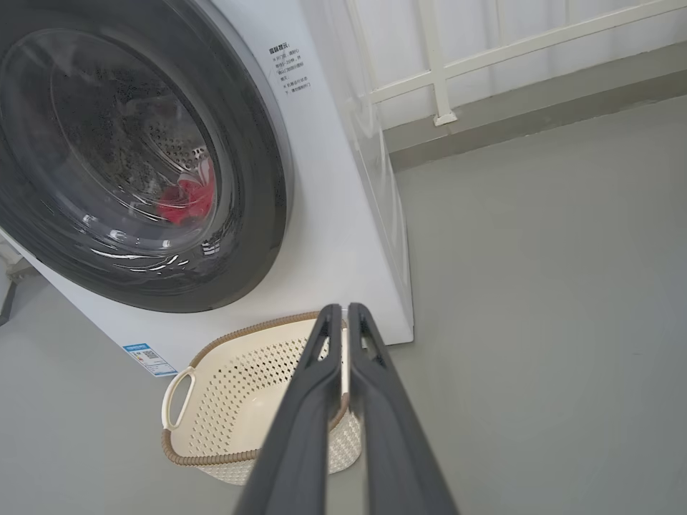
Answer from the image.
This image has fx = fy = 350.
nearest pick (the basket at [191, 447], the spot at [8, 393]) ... The basket at [191, 447]
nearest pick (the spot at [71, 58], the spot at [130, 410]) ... The spot at [71, 58]
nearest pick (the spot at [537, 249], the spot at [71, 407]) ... The spot at [537, 249]
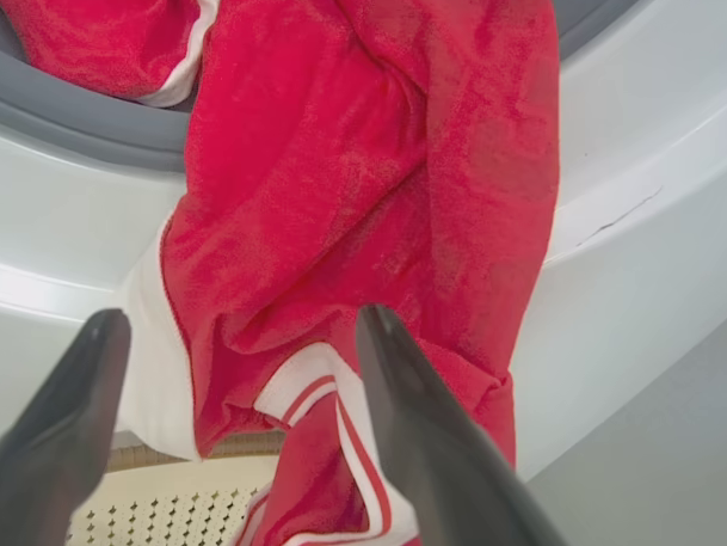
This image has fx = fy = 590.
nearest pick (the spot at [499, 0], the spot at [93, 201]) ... The spot at [499, 0]
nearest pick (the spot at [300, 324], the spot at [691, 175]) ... The spot at [300, 324]
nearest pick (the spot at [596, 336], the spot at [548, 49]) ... The spot at [548, 49]
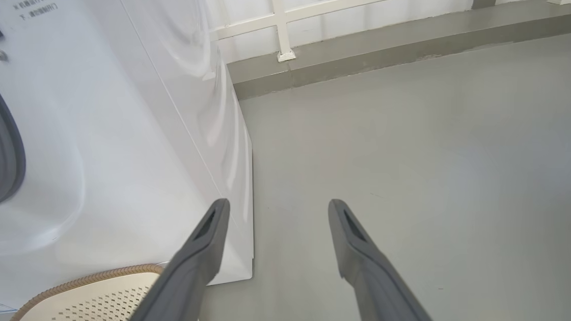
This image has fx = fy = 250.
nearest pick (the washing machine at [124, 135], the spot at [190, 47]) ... The washing machine at [124, 135]
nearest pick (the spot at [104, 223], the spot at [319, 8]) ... The spot at [104, 223]
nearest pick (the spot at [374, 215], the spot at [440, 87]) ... The spot at [374, 215]
